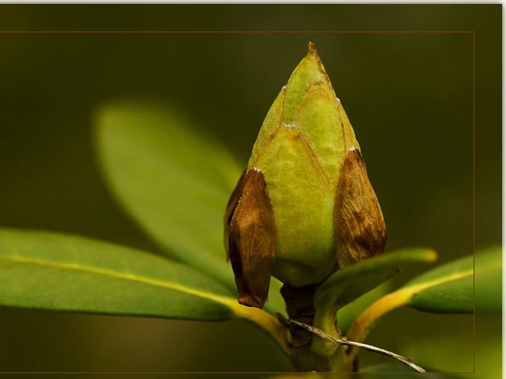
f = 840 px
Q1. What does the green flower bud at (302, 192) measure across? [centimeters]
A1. 1.7

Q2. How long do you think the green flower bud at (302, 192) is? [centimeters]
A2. 3.1

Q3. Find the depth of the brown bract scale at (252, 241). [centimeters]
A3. 9.8

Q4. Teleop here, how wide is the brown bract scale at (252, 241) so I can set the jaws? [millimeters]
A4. 5

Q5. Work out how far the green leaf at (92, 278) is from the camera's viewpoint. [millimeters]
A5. 118

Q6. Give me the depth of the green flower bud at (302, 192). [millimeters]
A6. 97

